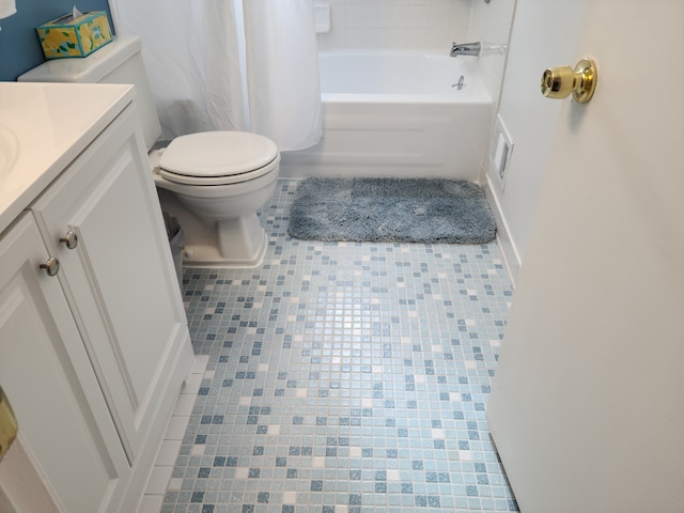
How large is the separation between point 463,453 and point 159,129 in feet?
5.06

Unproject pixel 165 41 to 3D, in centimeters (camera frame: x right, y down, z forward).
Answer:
(-75, -91, 217)

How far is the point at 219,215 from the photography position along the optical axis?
6.14 feet

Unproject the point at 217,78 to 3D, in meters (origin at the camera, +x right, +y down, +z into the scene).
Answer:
(-0.54, -0.77, 2.20)

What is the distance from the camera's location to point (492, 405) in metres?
1.36

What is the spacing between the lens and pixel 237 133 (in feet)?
6.41

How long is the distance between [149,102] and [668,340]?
5.74 ft

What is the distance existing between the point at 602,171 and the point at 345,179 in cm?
183

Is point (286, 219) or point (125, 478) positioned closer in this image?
point (125, 478)

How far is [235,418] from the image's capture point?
4.81 ft

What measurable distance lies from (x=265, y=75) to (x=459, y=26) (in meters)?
1.28

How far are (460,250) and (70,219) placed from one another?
5.06 ft

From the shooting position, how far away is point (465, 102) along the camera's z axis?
2.34 metres

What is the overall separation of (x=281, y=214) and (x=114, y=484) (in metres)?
1.45

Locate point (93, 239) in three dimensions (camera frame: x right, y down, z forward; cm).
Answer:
(-47, -3, 96)

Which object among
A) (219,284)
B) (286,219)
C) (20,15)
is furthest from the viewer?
(286,219)

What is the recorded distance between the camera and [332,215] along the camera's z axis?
2289mm

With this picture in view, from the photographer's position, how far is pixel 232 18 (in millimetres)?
2072

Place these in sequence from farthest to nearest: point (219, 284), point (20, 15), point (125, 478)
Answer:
1. point (219, 284)
2. point (20, 15)
3. point (125, 478)

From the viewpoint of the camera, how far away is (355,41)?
2.95m

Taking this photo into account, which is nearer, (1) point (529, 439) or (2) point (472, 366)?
(1) point (529, 439)

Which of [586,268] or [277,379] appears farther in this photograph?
[277,379]

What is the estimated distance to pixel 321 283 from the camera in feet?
6.38
